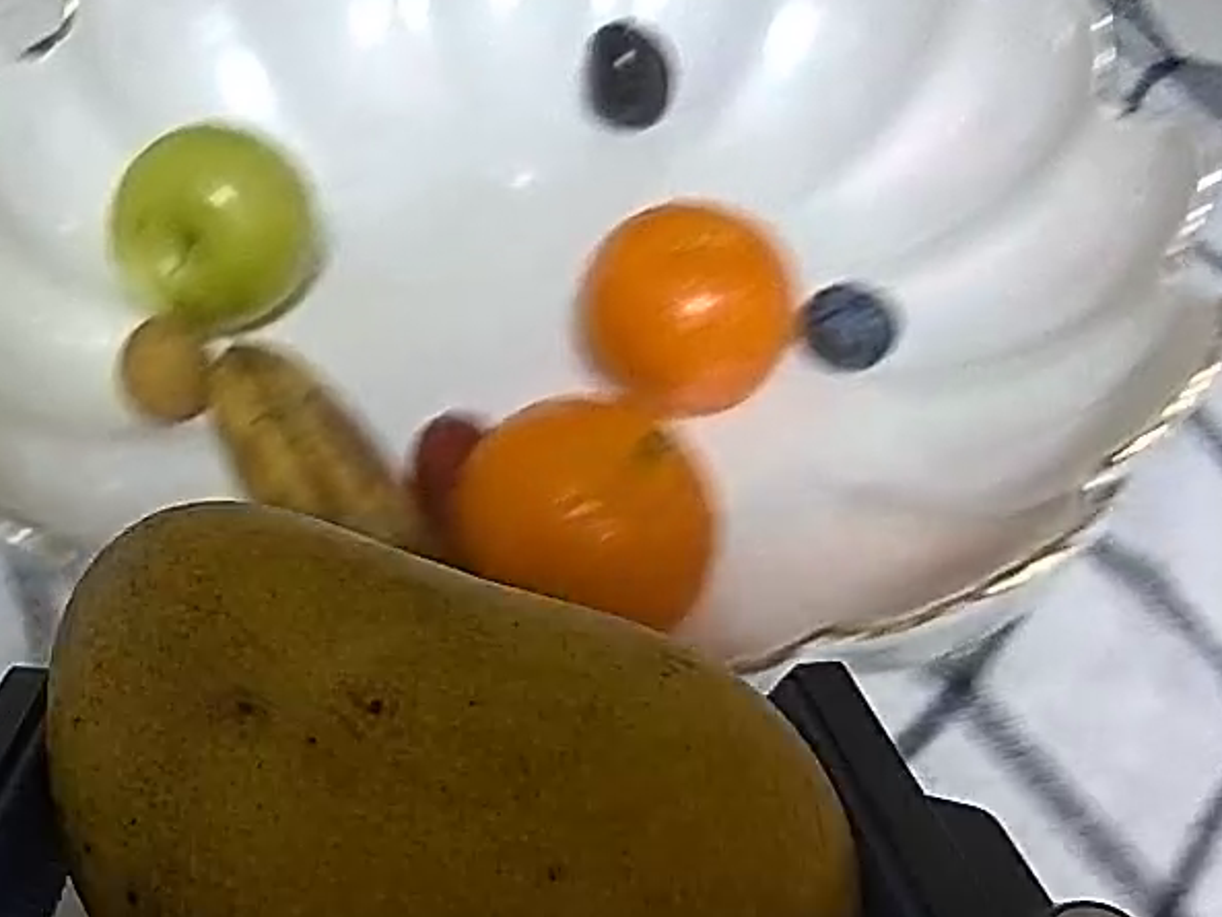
Prompt: Scanning upward from the bottom edge of the image, which of the green apple seen at x=215, y=238 or the banana seen at x=295, y=442 do you hit last?
Response: the green apple

Prompt: Rotate this image 180 degrees: would the banana seen at x=295, y=442 then appear lower than the green apple seen at x=215, y=238?
Response: no

Prompt: If this photo were flipped top-to-bottom, on which side would the white scalloped bowl seen at x=924, y=126 appear, right or left?
Response: right

